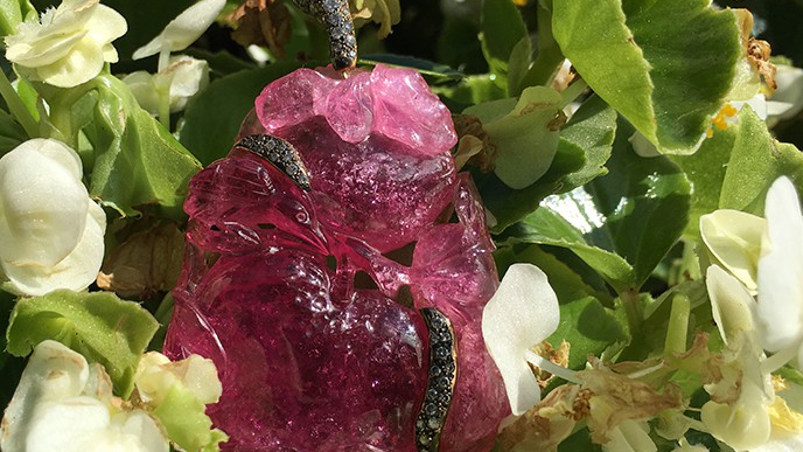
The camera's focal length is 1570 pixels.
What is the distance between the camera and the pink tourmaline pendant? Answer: 17.6cm
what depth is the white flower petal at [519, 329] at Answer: 17.2cm
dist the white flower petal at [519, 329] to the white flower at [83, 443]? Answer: 4.9cm
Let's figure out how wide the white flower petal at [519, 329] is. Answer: 0.8cm
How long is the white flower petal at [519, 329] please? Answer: 1.6cm
